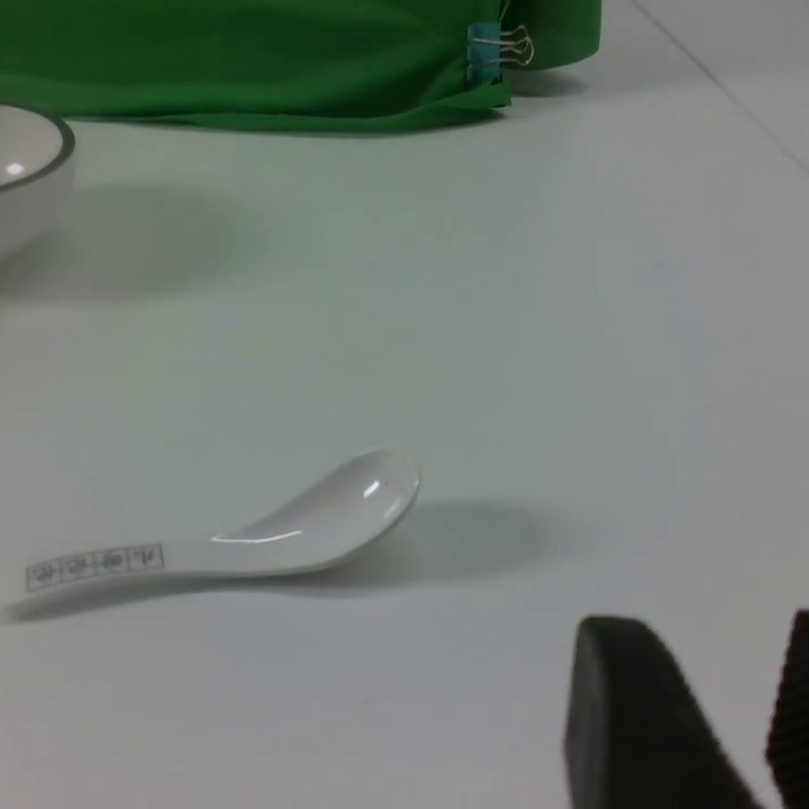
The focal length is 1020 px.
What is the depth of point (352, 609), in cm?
31.4
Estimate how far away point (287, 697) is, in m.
0.287
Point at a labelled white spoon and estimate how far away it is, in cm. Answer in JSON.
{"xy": [354, 503], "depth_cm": 32.0}
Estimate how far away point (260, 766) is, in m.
0.269
